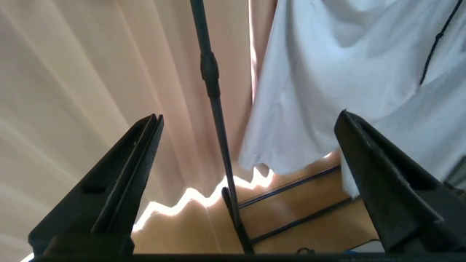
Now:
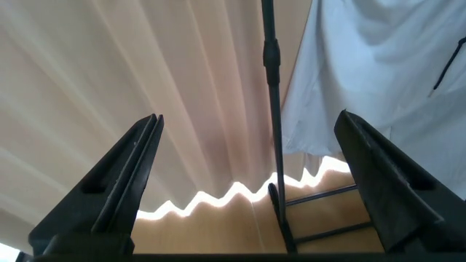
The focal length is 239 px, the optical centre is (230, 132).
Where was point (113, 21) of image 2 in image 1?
[27, 27]
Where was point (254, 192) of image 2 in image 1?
[207, 197]
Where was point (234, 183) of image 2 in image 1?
[187, 189]
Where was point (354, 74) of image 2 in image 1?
[291, 81]
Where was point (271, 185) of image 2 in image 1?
[224, 189]
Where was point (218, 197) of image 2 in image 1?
[170, 206]
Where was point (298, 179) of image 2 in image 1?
[249, 180]
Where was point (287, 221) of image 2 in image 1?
[242, 222]
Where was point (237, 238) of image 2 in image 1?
[193, 246]
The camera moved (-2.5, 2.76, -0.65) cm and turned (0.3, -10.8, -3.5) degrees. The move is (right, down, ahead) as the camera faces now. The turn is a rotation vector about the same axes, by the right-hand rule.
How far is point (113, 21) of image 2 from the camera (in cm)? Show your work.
Same point in image 1: (27, 27)
Lens distortion: small
With the camera's turn undone = (27, 27) rotated by (-0.3, 10.8, 3.5) degrees = (100, 32)
Disparity in x = 100 - 113 = -13 px
Pixels from centre = 100 - 230 = -130 px
Depth = (focal length · move right - pixels from centre · move ahead) / disparity = (239 · (-2.5) - (-130) · (-0.65)) / (-13) = (-597.5 - 84.5) / (-13) = -682 / (-13) = 52.5 cm
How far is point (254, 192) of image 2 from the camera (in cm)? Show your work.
Same point in image 1: (207, 197)
Lens distortion: small
With the camera's turn undone = (207, 197) rotated by (-0.3, 10.8, 3.5) degrees = (248, 198)
Disparity in x = 248 - 254 = -6 px, too small to triangulate
Depth ≈ 112.1 cm
